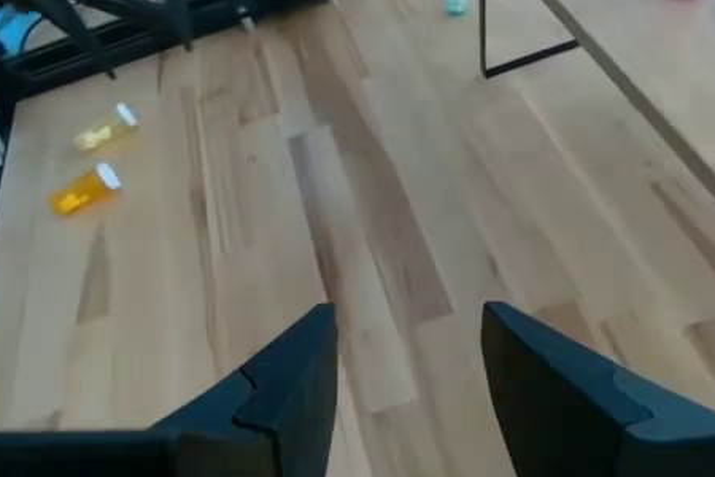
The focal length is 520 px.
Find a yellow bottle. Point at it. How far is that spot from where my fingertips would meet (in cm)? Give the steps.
Where the fingertips would meet: pixel (419, 321), depth: about 10.9 cm
Yellow bottle: pixel (96, 185), depth: about 49.8 cm
Ahead = object depth - fingertip depth = 49.8 - 10.9 = 38.9 cm
Right of the fingertips: about -27.7 cm
Down from the fingertips: about -6.6 cm
Straight-line distance = sqrt(ahead^2 + right^2 + down^2) = sqrt(38.9^2 + (-27.7)^2 + (-6.6)^2) = 48.2 cm
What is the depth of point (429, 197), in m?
0.432
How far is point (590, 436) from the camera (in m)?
0.065
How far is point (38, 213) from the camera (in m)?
0.512
